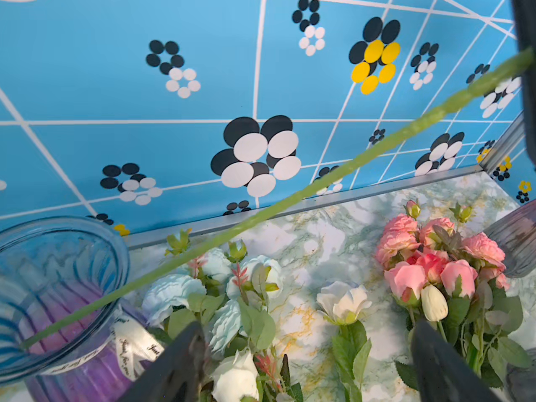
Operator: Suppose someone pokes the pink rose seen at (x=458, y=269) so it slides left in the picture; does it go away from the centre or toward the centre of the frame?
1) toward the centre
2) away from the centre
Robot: 1
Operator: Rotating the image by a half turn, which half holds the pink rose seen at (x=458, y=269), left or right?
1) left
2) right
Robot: 1
